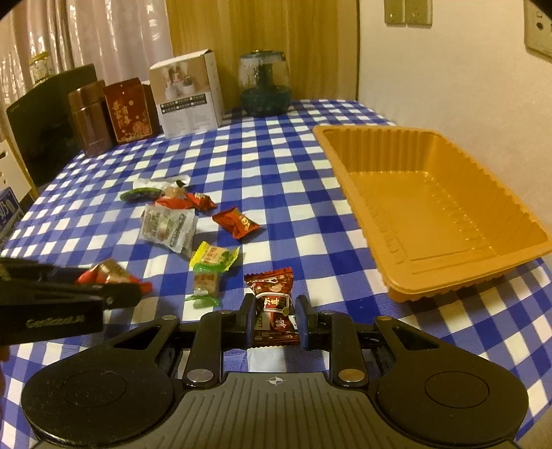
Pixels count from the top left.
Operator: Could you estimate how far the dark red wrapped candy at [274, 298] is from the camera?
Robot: 14.2 centimetres
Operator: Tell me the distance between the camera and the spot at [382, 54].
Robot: 46.9 centimetres
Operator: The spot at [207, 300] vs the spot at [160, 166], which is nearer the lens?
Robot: the spot at [207, 300]
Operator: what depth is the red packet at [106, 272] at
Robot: 16.7 centimetres
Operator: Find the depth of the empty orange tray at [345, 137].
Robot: 32.6 centimetres
